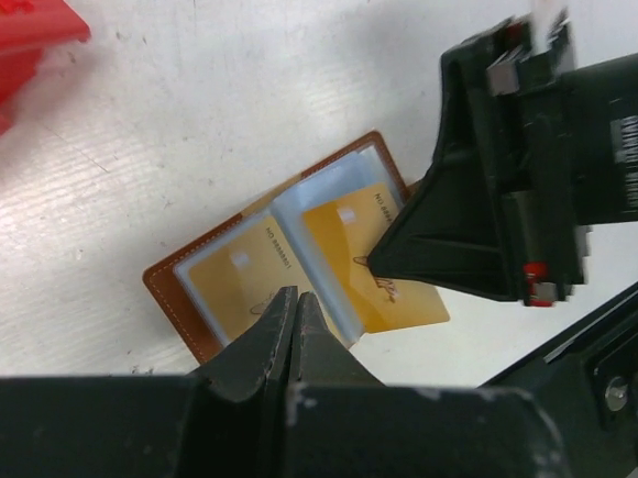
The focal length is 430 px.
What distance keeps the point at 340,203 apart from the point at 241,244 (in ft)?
0.18

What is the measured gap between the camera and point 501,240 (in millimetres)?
163

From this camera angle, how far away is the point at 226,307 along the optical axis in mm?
220

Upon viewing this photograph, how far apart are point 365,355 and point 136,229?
15.2cm

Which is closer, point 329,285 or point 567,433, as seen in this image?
point 329,285

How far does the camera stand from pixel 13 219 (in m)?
0.19

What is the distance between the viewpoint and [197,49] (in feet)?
0.72

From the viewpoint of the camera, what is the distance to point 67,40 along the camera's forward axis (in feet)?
0.55

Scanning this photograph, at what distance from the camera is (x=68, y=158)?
197 millimetres

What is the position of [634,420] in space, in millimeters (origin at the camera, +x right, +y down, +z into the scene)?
(273, 157, 370)

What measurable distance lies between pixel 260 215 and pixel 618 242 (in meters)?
0.32

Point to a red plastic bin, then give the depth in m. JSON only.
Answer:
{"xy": [7, 39], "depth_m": 0.136}

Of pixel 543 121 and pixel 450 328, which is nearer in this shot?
pixel 543 121

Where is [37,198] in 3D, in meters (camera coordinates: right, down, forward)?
(-0.127, -0.018, 0.192)

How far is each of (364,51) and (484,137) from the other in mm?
137

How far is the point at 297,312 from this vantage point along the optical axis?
0.391 feet

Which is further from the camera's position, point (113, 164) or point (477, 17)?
point (477, 17)

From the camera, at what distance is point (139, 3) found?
0.681 feet
